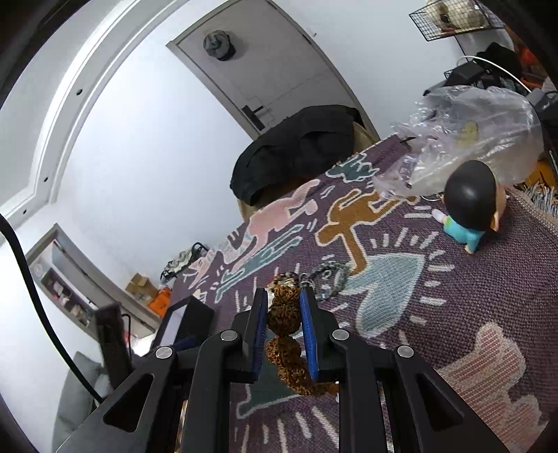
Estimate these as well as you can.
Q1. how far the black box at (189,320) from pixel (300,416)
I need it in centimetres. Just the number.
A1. 25.7

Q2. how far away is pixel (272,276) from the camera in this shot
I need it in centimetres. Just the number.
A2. 35.9

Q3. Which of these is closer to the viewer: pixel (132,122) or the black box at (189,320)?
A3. black box at (189,320)

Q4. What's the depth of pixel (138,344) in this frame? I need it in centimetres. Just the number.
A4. 243.3

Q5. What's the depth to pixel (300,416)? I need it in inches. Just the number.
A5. 6.1

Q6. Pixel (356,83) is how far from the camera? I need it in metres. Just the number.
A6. 1.149

